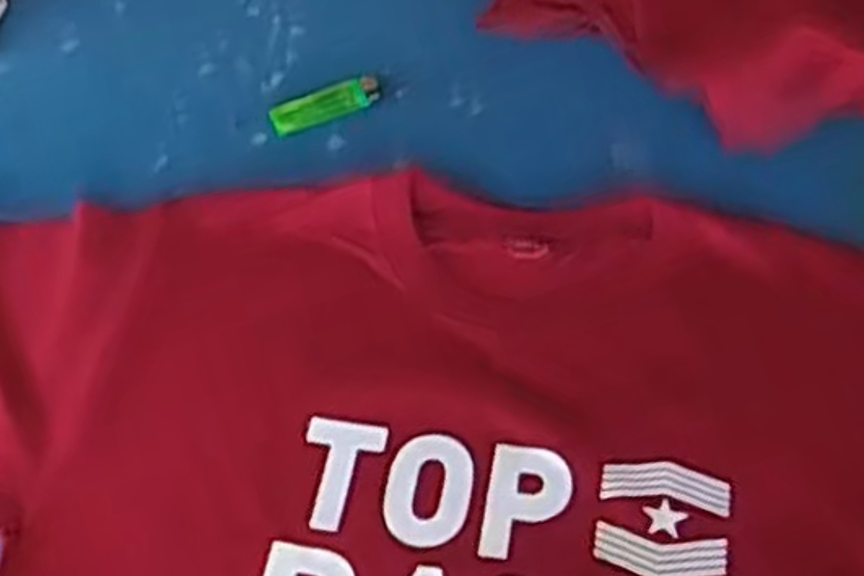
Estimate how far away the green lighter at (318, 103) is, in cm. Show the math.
Edges: (268, 125), (382, 87)
Real size ≈ 8.3 cm
Size in the image = √((382 - 268)² + (125 - 87)²) = 120 px
Focal length ≈ 1120 px
Depth = focal length · real size / size in the image = 1120 · 8.3 / 120 = 77.5 cm
